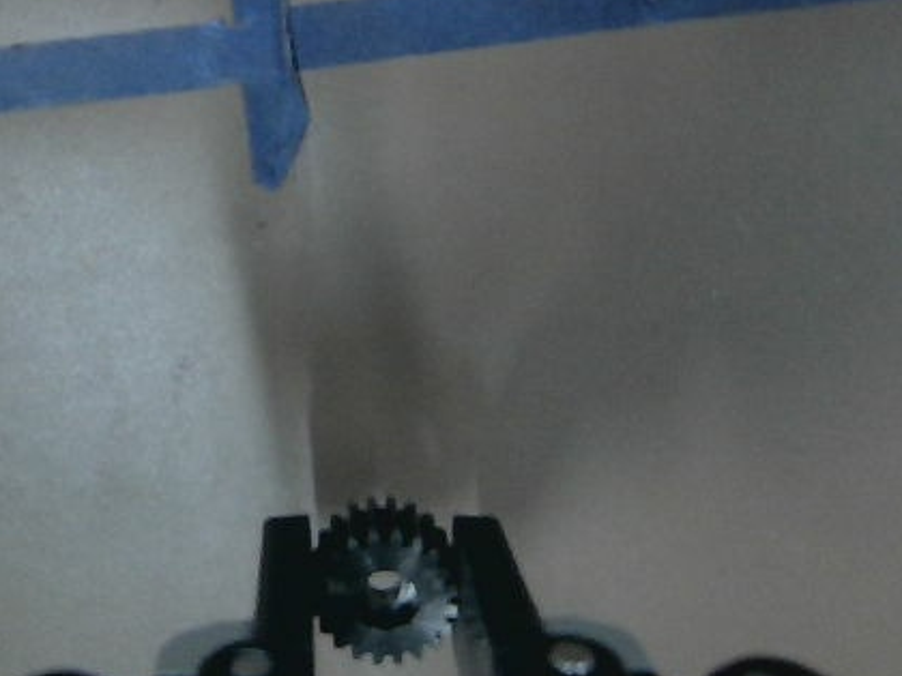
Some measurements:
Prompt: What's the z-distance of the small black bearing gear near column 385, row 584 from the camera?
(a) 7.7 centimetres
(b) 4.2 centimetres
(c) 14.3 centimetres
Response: c

